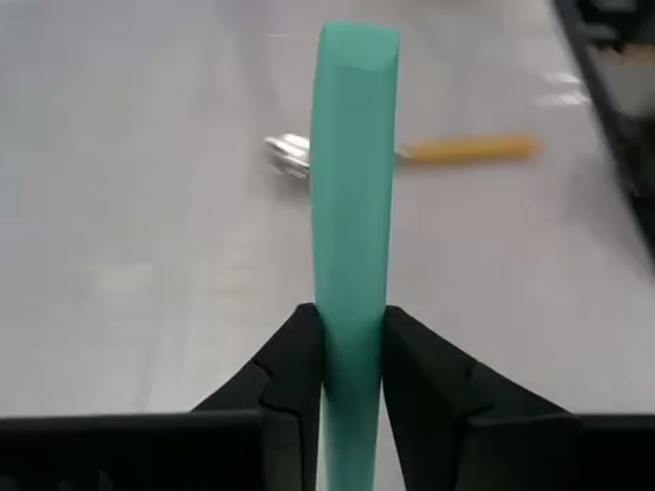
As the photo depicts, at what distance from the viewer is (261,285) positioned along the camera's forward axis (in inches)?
10.72

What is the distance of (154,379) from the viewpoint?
0.242 m

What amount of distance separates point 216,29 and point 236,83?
81 mm

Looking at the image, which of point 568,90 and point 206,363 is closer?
point 206,363

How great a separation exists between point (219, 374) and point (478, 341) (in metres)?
0.148

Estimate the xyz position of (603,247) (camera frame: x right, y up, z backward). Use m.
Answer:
(0.177, -0.001, -0.289)

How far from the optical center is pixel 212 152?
0.329 metres

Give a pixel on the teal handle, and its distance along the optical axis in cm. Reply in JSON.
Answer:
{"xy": [350, 358], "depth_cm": 9.5}

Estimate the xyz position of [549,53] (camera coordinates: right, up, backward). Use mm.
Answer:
(192, 167, -391)

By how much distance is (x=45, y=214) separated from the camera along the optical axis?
298mm

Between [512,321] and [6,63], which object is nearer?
[512,321]

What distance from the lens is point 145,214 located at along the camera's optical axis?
299 mm

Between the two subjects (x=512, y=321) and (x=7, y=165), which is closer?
(x=512, y=321)

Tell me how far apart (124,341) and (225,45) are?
27.7cm

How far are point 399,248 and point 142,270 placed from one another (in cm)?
16.5

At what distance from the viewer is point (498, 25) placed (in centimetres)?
41.2

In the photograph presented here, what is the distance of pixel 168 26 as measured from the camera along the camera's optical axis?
1.344 ft

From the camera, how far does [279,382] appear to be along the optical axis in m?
0.067
